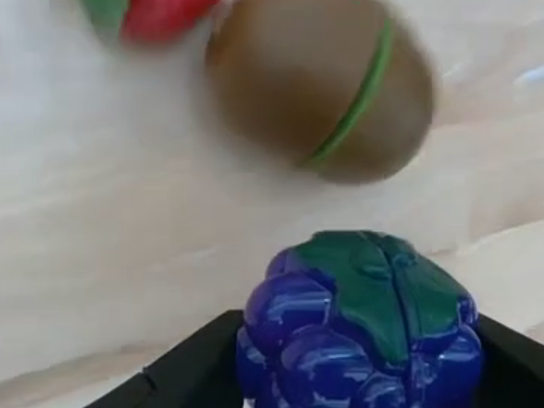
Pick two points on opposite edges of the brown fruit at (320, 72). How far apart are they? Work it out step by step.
True size ~ 6.0 cm
Edge pixels: (225, 16), (425, 134)
Size in pixels = sqrt((425 - 225)**2 + (134 - 16)**2) = 232 px
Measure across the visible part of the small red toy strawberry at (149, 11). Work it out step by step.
True size ~ 3.0 cm
Edge pixels: (88, 11), (208, 11)
Size in pixels = 208 - 88 = 120 px
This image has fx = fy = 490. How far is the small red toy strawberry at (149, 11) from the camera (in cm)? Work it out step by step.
Distance = focal length * true size / size in pixels = 490 * 3.0 / 120 = 12.2 cm
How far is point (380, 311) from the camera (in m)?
0.08
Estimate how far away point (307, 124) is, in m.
0.12
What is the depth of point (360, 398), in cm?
7.8
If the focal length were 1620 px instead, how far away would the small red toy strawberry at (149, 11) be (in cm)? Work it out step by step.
Distance = focal length * true size / size in pixels = 1620 * 3.0 / 120 = 40.5 cm
